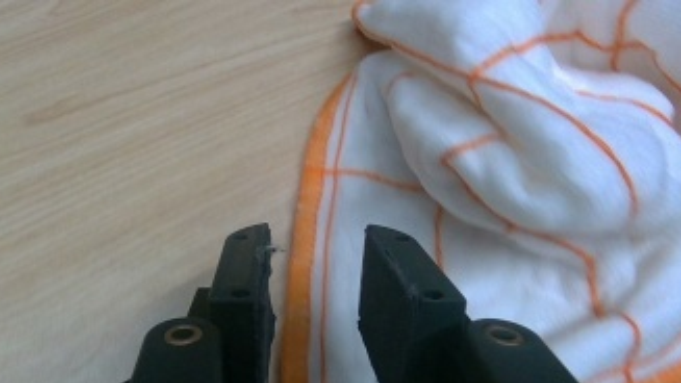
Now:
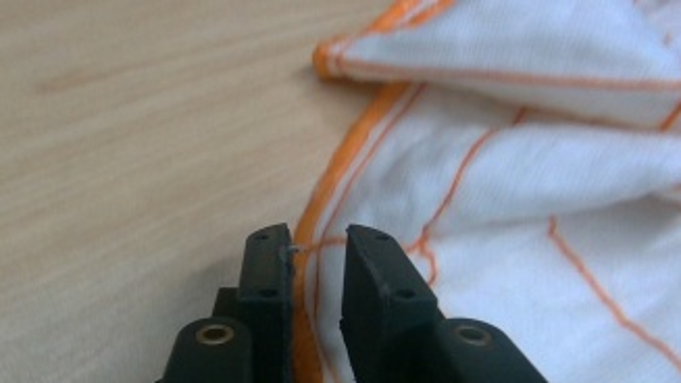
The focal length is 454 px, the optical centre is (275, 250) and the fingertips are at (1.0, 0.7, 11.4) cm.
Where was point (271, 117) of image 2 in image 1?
[247, 133]
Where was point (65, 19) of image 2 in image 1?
[51, 55]
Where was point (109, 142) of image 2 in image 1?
[95, 166]
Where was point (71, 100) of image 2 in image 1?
[59, 130]
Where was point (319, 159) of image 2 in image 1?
[293, 169]
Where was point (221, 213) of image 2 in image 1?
[202, 226]
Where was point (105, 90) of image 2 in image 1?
[90, 118]
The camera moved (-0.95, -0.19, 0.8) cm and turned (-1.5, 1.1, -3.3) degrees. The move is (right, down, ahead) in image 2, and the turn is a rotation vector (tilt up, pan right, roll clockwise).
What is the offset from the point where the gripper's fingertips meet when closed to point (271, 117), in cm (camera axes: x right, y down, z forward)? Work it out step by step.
Match in image 1: (247, 133)
Lens distortion: small
Corrected for the turn = (247, 133) rotated by (1.5, -1.1, 3.3) degrees = (245, 118)
Shift in x = 245 - 271 = -26 px
Pixels from centre = 245 - 275 = -30 px
Depth = (focal length · move right - pixels from centre · move ahead) / shift = (454 · (-0.95) - (-30) · 0.8) / (-26) = (-431.3 - (-24)) / (-26) = -407.3 / (-26) = 15.7 cm
Right of the camera = (x - centre x) · depth / focal length = (271 - 275) · 15.7 / 454 = -0.1 cm
Down from the camera = (y - centre y) · depth / focal length = (117 - 250) · 15.7 / 454 = -4.6 cm
Offset = (right, down, depth) - fingertips = (-0.1, -4.6, 15.7) - (1.0, 0.7, 11.4) = (-1.1, -5.3, 4.3) cm
Would the fingertips close on that exact spot? no
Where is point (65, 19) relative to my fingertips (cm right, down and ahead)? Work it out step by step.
Match in image 1: (51, 55)
Lens distortion: small, but the point shifts too little to triangulate reliably
Depth ≈ 16.7 cm
Right of the camera = (x - centre x) · depth / focal length = (65 - 275) · 16.7 / 454 = -7.7 cm
Down from the camera = (y - centre y) · depth / focal length = (19 - 250) · 16.7 / 454 = -8.5 cm
Offset = (right, down, depth) - fingertips = (-7.7, -8.5, 16.7) - (1.0, 0.7, 11.4) = (-8.7, -9.2, 5.3) cm
Would the fingertips close on that exact spot? no
